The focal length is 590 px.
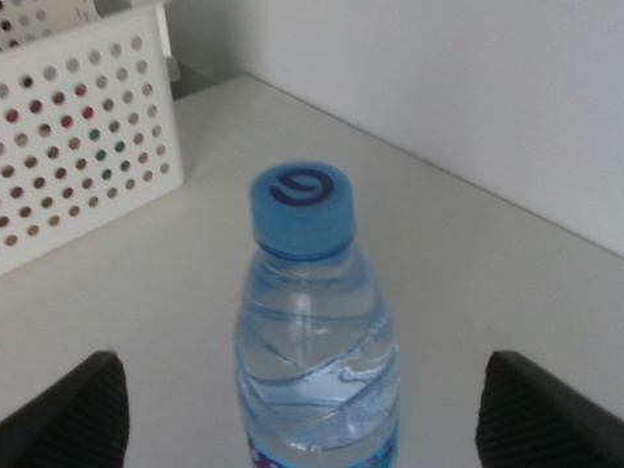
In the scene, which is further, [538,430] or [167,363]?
[167,363]

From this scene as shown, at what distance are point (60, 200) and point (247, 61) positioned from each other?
306mm

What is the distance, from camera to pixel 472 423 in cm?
31.0

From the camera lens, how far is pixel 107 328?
1.232ft

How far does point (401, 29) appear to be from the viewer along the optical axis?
17.39 inches

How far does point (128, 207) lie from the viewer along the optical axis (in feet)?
1.490

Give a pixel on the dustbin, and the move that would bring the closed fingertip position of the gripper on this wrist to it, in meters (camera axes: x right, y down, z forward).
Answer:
(4, 156), offset (-0.188, -0.079, 0.234)

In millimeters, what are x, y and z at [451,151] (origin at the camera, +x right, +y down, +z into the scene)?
(107, -63, 459)

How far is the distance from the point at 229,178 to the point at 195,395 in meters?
0.229

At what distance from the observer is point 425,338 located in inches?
14.05

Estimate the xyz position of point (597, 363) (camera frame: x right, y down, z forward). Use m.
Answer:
(0.157, 0.071, 0.337)

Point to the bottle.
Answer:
(308, 326)

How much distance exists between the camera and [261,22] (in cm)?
58.0

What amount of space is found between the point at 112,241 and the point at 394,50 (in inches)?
10.34

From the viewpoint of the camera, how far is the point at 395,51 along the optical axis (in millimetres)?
457

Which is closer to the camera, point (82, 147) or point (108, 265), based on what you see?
point (82, 147)

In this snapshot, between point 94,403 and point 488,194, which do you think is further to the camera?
point 488,194

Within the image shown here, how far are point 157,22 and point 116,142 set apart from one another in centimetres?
8.7

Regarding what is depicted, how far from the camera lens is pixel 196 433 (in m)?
0.311
